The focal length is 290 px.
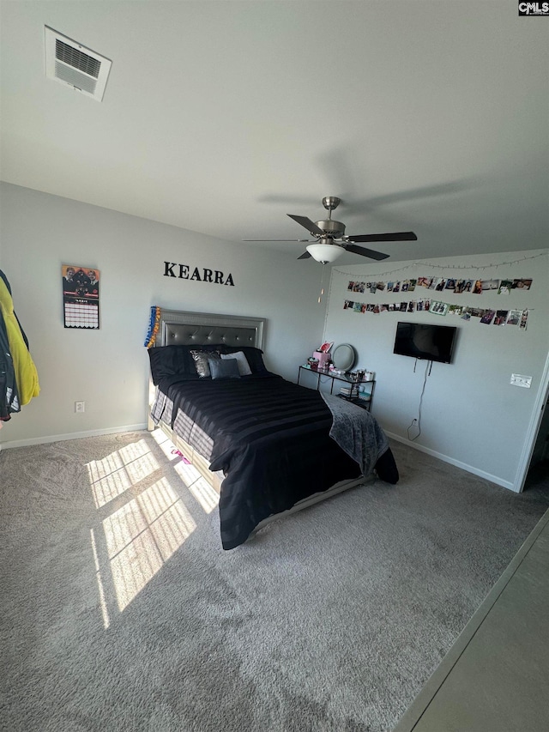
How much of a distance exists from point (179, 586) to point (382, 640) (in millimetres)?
1093

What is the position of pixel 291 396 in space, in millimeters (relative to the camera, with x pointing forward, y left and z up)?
(3027, -175, -323)

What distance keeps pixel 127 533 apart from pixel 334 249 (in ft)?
7.98

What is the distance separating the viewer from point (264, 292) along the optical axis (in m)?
4.26

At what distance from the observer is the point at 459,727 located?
0.47 meters

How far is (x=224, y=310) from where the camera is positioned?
397cm

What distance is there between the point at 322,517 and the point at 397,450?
6.03ft

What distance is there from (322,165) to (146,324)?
253 centimetres

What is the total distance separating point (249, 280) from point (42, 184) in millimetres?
2306

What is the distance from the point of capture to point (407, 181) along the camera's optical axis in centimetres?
186

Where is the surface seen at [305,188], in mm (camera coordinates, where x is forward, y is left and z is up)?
(2088, -226, 1280)

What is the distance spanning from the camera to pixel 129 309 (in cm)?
326

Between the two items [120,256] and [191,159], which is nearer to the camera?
[191,159]

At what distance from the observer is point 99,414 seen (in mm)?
3283

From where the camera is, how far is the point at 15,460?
104 inches

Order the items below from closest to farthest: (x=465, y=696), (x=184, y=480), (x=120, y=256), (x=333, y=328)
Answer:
1. (x=465, y=696)
2. (x=184, y=480)
3. (x=120, y=256)
4. (x=333, y=328)

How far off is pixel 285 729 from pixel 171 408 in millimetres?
2344

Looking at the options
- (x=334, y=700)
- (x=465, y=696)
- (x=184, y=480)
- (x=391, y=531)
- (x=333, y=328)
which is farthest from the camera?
(x=333, y=328)

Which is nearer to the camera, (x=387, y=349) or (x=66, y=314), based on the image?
(x=66, y=314)

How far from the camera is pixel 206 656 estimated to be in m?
1.32

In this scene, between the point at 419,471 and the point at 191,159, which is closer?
the point at 191,159

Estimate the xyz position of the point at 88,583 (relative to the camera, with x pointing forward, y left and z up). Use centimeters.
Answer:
(159, 102, -119)

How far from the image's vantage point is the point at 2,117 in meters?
1.60
